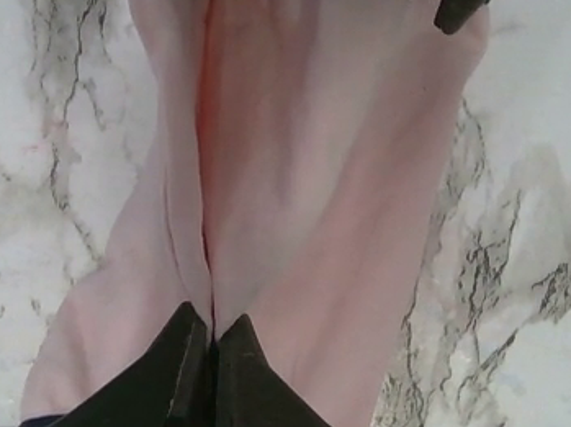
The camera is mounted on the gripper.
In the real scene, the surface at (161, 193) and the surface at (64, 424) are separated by 11.6 cm, point to point.
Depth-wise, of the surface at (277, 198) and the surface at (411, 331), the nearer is the surface at (277, 198).
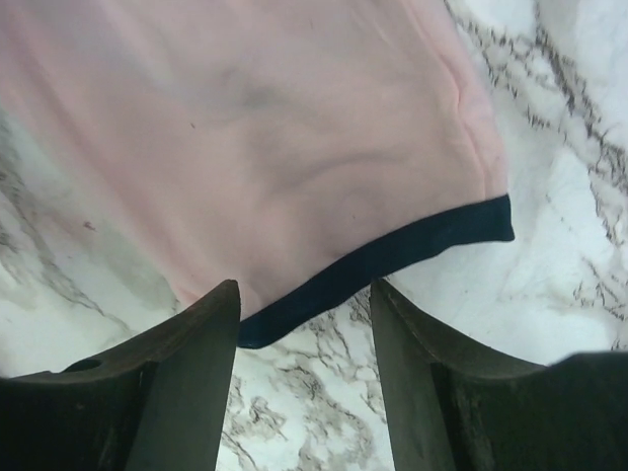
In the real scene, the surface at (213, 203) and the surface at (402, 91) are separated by 8.7 cm, point to point.
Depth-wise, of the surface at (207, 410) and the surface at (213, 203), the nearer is the surface at (207, 410).
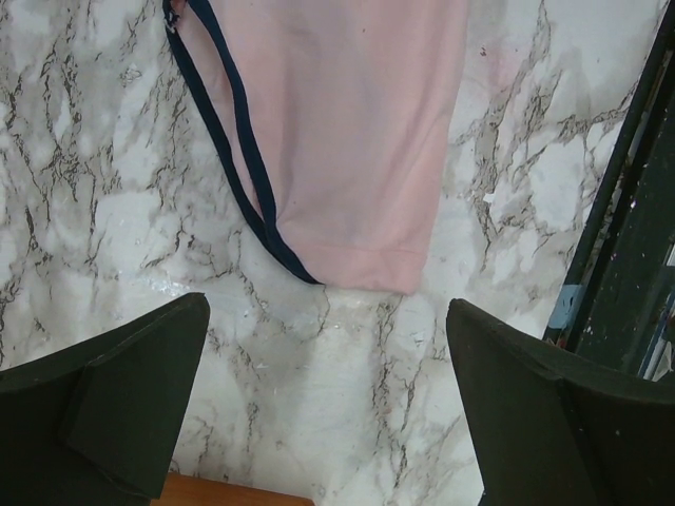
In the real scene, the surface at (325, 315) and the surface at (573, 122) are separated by 19.1 cm, point to point.
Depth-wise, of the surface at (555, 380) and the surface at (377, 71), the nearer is the surface at (555, 380).
